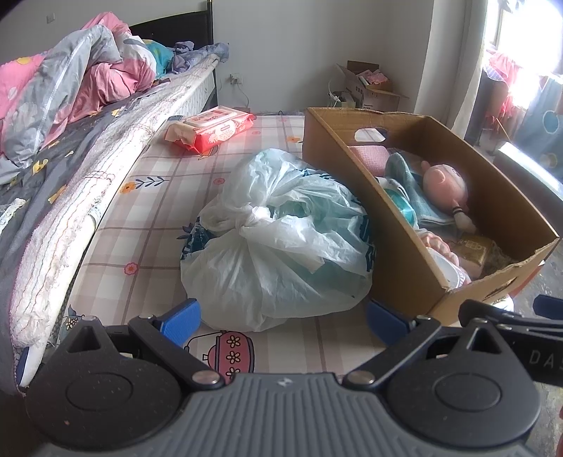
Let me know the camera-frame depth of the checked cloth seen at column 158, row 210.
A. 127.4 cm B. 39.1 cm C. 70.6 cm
B. 39.1 cm
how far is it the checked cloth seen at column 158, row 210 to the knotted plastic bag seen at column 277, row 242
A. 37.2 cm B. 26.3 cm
B. 26.3 cm
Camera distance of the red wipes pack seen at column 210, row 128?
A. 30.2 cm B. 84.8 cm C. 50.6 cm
C. 50.6 cm
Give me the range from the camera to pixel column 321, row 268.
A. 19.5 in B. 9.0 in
B. 9.0 in
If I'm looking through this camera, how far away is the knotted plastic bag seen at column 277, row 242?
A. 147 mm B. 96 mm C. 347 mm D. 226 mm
D. 226 mm
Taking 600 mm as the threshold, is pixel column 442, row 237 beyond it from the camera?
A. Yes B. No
B. No
